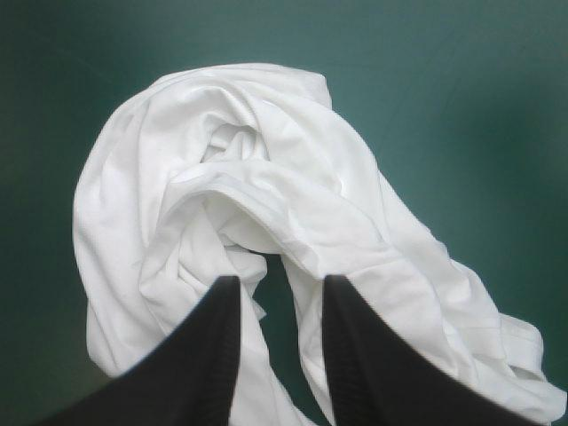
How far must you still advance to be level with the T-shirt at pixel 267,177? 0.170 meters
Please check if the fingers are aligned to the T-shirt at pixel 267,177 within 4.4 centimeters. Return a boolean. true
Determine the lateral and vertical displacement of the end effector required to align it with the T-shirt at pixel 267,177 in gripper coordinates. left 0.008 meters; down 0.021 meters
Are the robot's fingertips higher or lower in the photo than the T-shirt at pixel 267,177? lower
